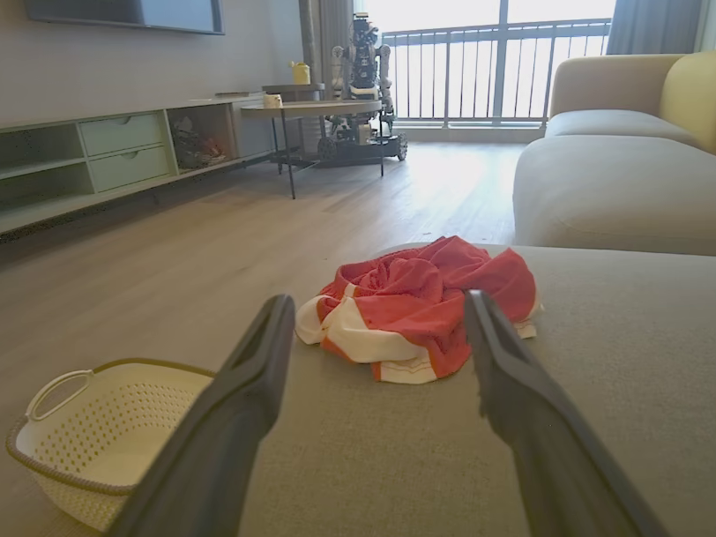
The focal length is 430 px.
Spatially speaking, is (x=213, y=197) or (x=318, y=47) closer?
(x=213, y=197)

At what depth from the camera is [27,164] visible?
5.561ft

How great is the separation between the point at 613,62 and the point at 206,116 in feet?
8.267

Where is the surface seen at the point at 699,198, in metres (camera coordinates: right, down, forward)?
(0.660, -0.135, 0.790)

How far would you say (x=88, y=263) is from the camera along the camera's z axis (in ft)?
5.439

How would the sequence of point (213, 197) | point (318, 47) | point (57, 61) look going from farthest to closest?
1. point (318, 47)
2. point (213, 197)
3. point (57, 61)

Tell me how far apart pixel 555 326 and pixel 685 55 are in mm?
2757

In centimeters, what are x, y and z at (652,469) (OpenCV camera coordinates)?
(17.5, 12.0, 24.4)

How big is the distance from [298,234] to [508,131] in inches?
108.83

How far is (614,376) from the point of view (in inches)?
12.17

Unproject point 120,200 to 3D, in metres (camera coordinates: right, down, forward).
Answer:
(-1.300, -0.373, 2.395)

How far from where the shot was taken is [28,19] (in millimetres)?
1817

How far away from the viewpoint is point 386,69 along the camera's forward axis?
3048 mm

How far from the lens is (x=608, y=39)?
3.236 m

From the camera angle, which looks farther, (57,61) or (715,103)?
(57,61)

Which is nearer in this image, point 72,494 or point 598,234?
point 72,494

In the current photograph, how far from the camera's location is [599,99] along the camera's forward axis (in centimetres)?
266.8

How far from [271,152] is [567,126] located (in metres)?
1.898

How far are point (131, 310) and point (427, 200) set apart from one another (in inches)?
58.05

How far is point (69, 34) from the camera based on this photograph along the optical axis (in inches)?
79.72

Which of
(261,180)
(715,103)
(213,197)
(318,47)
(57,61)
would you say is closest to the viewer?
(715,103)

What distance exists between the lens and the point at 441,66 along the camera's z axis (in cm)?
402.6

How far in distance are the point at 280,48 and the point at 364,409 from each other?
148.06 inches
